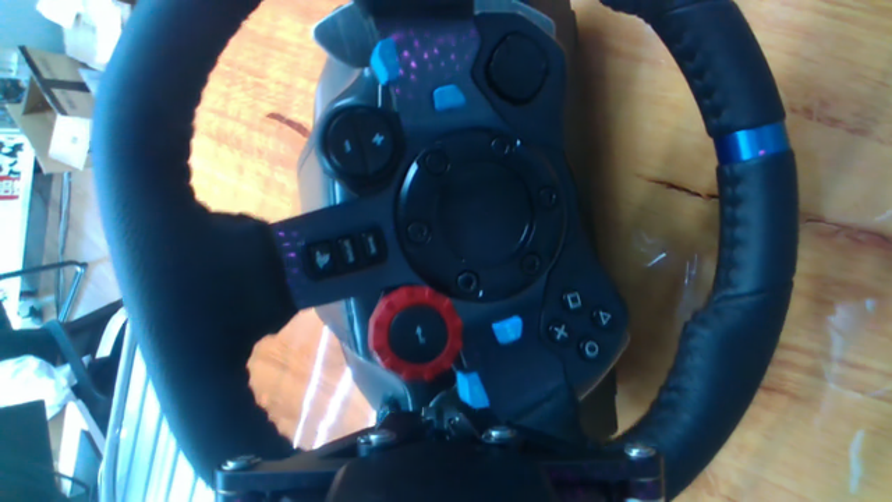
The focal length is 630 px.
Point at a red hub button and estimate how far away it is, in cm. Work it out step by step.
Location: (416, 321)
Opposite edges: (416, 286), (416, 379)
Size in the image = 379 - 286 = 93 px
Actual size ≈ 3.4 cm
Depth = focal length · actual size / size in the image = 630 · 3.4 / 93 = 23.0 cm
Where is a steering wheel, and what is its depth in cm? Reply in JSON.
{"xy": [200, 267], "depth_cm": 20.1}
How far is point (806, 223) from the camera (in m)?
0.32
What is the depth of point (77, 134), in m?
1.58
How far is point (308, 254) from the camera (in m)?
0.22
